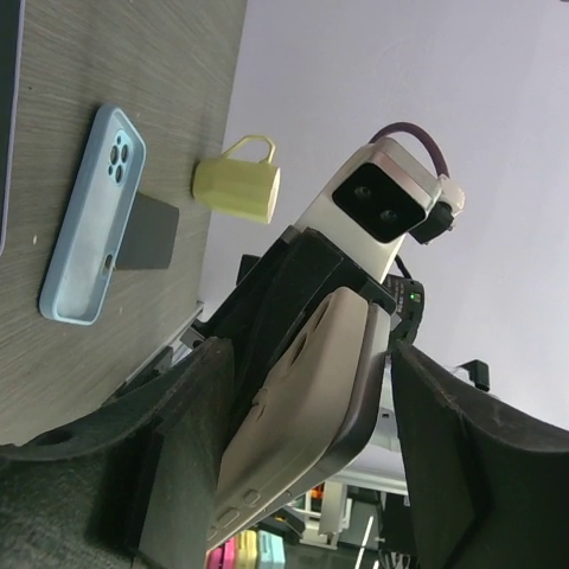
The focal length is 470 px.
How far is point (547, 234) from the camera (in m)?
0.843
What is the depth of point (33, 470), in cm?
4.4
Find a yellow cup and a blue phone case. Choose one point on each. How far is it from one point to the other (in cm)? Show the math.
Yellow cup: at (240, 189), depth ≈ 62.8 cm
Blue phone case: at (89, 240), depth ≈ 36.7 cm
Difference in the image plane ≈ 12.1 cm
Depth difference = 62.8 - 36.7 = 26.1 cm
Distance = √(difference in the image plane² + depth difference²) = √(12.1² + 26.1²) = 28.8 cm
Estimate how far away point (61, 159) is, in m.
0.310
